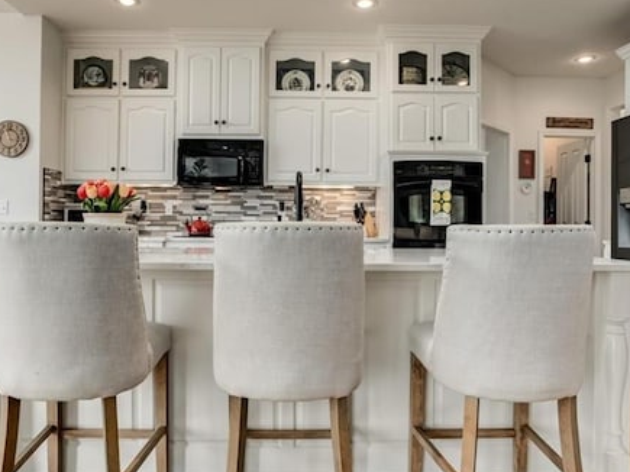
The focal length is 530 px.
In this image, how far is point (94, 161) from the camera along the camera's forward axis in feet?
14.8

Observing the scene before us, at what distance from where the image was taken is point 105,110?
451 cm

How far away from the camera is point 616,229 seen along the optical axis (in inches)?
141

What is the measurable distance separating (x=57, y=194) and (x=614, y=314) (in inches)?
163

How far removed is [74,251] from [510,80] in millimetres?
5004

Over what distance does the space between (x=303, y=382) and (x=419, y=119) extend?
10.8 feet

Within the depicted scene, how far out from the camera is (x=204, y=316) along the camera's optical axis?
201 cm

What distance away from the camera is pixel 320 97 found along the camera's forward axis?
14.8 feet

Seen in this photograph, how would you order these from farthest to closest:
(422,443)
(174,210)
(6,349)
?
(174,210) > (422,443) > (6,349)

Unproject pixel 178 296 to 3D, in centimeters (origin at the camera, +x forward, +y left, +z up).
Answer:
(201, 52, -23)

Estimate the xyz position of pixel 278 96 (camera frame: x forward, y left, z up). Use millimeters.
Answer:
(4501, 304, 1168)

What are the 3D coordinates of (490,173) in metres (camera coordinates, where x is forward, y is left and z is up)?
(5.47, -1.78, 0.64)

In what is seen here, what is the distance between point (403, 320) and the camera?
205cm

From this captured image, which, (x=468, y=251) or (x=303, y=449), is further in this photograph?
(x=303, y=449)

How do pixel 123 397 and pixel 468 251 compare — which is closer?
pixel 468 251

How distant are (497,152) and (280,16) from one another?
2.63 m

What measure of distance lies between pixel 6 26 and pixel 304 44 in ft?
7.72

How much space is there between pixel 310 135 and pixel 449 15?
139 centimetres

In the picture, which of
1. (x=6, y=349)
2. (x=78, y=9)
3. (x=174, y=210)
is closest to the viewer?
(x=6, y=349)

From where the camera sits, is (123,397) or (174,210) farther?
(174,210)

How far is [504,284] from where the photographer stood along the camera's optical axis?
1469mm

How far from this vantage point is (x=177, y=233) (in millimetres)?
4662

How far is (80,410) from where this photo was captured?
1993mm
